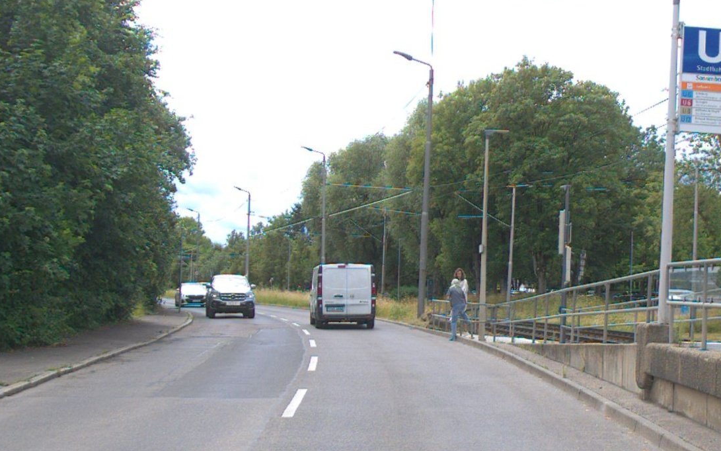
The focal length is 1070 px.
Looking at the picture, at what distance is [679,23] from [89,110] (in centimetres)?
1380

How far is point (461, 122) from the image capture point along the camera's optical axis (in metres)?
78.0

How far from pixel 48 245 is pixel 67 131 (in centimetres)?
267

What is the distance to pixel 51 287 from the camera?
22805mm

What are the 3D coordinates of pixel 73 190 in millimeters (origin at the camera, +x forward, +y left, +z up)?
(21055, 5433, 617)

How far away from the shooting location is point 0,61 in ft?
65.2

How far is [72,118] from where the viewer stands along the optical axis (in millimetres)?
24447

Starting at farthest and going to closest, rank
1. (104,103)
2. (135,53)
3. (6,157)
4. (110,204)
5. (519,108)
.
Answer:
1. (519,108)
2. (135,53)
3. (110,204)
4. (104,103)
5. (6,157)

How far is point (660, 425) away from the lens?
33.8ft

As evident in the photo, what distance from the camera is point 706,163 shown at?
153 feet

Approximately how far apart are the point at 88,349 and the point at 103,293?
6076 mm

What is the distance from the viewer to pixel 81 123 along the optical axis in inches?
846

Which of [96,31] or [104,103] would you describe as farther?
[96,31]

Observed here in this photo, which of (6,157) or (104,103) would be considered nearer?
(6,157)

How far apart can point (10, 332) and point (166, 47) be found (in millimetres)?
12401

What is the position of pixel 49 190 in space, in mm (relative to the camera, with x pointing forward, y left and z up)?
(20962, 5857, 625)

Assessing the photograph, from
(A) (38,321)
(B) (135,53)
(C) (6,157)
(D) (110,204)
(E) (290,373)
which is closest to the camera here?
(E) (290,373)

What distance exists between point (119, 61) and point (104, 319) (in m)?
6.83

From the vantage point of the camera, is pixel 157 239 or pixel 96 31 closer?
pixel 96 31

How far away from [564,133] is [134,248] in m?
50.1

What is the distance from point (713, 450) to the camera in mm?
8753

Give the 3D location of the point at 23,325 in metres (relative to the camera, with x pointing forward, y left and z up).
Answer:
(19.57, 5.94, -1.70)

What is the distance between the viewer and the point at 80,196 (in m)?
21.2
